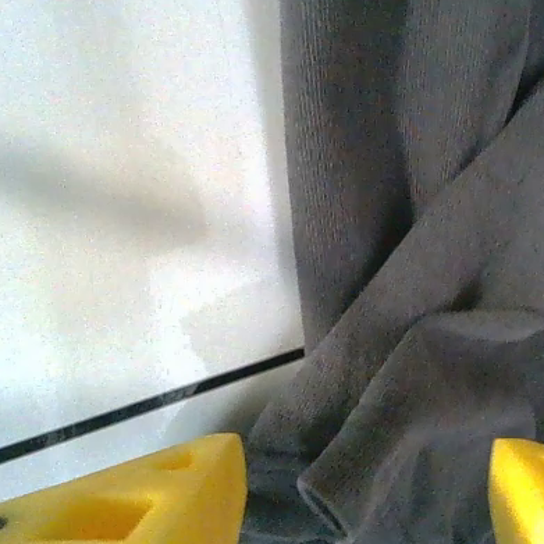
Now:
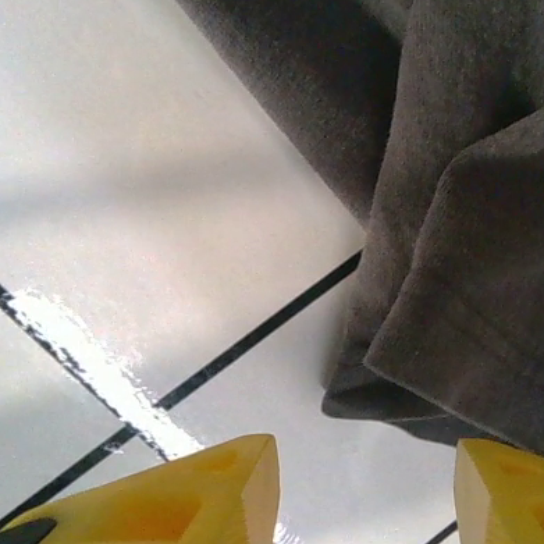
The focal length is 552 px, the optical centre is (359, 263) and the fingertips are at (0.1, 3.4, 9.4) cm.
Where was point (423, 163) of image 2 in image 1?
[401, 312]
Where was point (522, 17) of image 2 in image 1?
[511, 236]
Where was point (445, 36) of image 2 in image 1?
[460, 222]
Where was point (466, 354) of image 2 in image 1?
[375, 491]
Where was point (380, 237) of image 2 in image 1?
[335, 357]
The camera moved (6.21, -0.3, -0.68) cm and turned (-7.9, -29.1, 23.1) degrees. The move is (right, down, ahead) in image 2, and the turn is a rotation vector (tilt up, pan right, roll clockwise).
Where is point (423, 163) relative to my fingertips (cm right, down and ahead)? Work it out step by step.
Match in image 1: (401, 312)
Lens distortion: small
With the camera's turn undone = (401, 312) rotated by (7.9, 29.1, -23.1) degrees = (719, 149)
Parallax in x = 719 − 423 = 296 px
Pixels from centre = 719 − 359 = 360 px
Depth = (focal length × move right − pixels from centre × move ahead) / parallax = (552 × 6.21 − 360 × (-0.68)) / 296 = (3427.92 − (-244.8)) / 296 = 3672.72 / 296 = 12.4 cm
Right of the camera = (x − centre x) × depth / focal length = (423 − 359) × 12.4 / 552 = 1.4 cm
Down from the camera = (y − centre y) × depth / focal length = (163 − 263) × 12.4 / 552 = -2.2 cm
From the fingertips = (right, down, depth) − fingertips = (1.4, -2.2, 12.4) − (0.1, 3.4, 9.4) = (1.3, -5.6, 3.0) cm
Between the fingers? no
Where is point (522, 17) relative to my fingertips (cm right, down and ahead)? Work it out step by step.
Match in image 1: (511, 236)
Lens distortion: small
With the camera's turn undone = (511, 236) rotated by (7.9, 29.1, -23.1) degrees = (848, -14)
Parallax in x = 848 − 522 = 326 px
Pixels from centre = 848 − 359 = 489 px
Depth = (focal length × move right − pixels from centre × move ahead) / parallax = (552 × 6.21 − 489 × (-0.68)) / 326 = (3427.92 − (-332.52)) / 326 = 3760.44 / 326 = 11.5 cm
Right of the camera = (x − centre x) × depth / focal length = (522 − 359) × 11.5 / 552 = 3.4 cm
Down from the camera = (y − centre y) × depth / focal length = (17 − 263) × 11.5 / 552 = -5.1 cm
From the fingertips = (right, down, depth) − fingertips = (3.4, -5.1, 11.5) − (0.1, 3.4, 9.4) = (3.3, -8.5, 2.1) cm
Between the fingers? no
